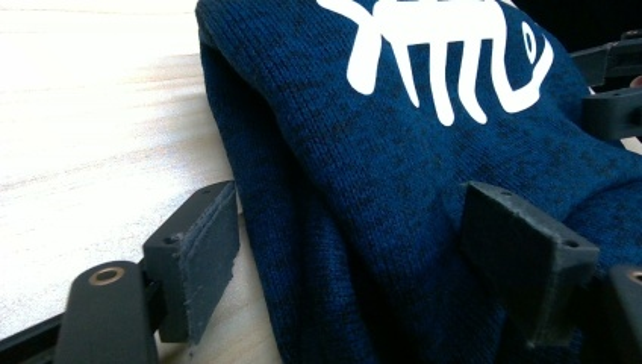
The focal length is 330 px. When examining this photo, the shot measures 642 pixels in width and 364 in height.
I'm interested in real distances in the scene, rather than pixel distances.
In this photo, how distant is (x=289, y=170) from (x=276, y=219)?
1.5 cm

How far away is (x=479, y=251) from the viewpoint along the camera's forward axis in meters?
0.080

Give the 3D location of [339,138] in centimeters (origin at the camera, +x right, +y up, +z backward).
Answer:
(0.5, 1.1, -8.1)

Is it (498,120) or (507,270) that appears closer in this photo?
(507,270)

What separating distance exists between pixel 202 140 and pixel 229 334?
2.59 inches

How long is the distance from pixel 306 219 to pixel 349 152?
0.068ft

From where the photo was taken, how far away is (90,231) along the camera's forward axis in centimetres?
9.1

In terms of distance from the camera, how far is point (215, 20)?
3.42 inches

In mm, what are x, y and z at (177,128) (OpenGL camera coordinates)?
(-51, 19, -117)

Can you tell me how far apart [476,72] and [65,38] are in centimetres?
15.6

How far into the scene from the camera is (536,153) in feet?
0.414

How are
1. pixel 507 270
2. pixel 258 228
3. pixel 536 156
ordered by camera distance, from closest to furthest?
pixel 507 270, pixel 258 228, pixel 536 156

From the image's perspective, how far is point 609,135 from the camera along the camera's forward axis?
0.159 metres

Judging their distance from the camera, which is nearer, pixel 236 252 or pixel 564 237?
pixel 564 237

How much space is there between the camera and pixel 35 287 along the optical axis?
81 millimetres

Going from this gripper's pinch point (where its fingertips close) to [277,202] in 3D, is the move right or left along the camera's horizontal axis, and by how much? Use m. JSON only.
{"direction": "left", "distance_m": 0.023}

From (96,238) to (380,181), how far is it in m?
0.080

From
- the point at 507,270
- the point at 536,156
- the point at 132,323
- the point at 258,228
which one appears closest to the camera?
the point at 132,323

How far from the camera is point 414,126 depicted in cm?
8.8

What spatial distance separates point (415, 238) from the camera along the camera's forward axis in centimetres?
8.2

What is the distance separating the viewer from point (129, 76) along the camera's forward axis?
118 millimetres

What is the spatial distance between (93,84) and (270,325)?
0.327 ft

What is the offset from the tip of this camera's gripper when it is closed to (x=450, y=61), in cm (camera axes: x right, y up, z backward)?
(4.0, 5.4, -1.3)

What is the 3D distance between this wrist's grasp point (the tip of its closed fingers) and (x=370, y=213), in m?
0.036

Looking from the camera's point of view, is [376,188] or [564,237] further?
[376,188]

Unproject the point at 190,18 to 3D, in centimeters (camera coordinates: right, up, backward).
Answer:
(-5.8, 7.2, -14.4)

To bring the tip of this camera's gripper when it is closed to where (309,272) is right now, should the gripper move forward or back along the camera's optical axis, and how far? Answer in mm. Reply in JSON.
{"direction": "back", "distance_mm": 29}
